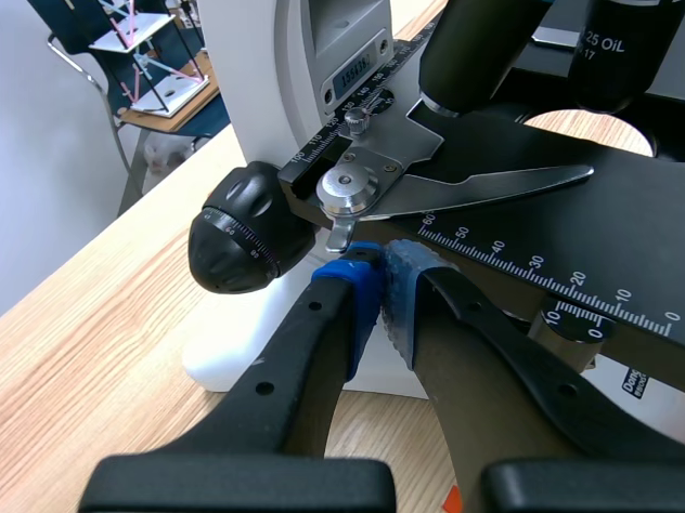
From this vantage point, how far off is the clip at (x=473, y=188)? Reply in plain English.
The range from the camera to the clip at (x=473, y=188) is 120 mm.
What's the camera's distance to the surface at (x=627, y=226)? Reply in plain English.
From where the picture was taken, the surface at (x=627, y=226) is about 105 mm away.
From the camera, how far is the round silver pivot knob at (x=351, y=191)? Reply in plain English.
The distance from the camera to the round silver pivot knob at (x=351, y=191) is 119 mm.
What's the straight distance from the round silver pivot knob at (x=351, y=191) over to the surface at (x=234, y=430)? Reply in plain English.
Going straight from the round silver pivot knob at (x=351, y=191) to the surface at (x=234, y=430) covers 75 mm.
